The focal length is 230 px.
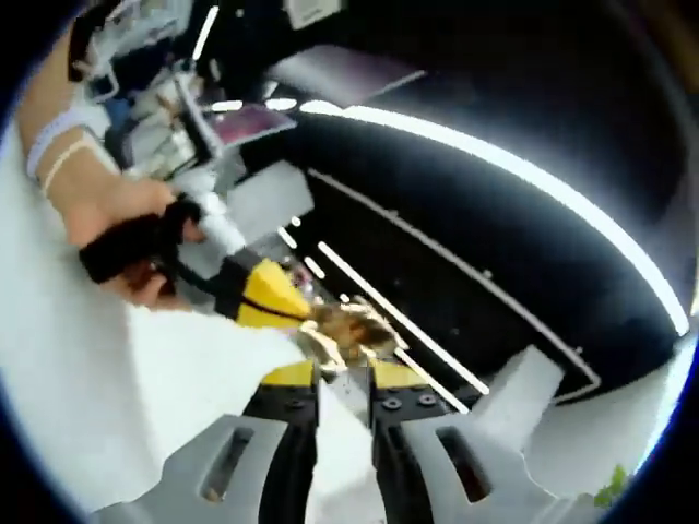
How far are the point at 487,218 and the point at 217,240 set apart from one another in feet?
8.317

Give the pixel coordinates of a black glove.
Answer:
(131,249)

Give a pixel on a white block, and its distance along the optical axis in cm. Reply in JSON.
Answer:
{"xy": [522, 399], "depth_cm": 171.7}

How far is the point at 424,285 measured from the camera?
12.083 feet

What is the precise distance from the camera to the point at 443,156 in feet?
6.995

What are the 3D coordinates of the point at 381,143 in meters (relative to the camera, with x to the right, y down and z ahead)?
(0.458, -1.549, 2.752)

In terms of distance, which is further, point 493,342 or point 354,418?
point 493,342

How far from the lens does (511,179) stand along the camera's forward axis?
1612 mm

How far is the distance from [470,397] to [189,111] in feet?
19.335

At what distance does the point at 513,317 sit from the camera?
2.300m

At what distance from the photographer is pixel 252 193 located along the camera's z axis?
4.310 m

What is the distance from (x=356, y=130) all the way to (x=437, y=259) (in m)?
2.175

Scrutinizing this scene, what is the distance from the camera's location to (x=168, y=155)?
1162mm

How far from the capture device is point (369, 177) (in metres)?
3.380

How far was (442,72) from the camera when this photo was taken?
1.420 m

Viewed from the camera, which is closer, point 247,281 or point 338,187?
point 247,281

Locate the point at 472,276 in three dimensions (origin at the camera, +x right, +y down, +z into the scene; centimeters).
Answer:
(151.6, 18.6, 251.6)

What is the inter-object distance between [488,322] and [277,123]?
3.350m

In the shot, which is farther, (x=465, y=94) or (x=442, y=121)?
(x=442, y=121)
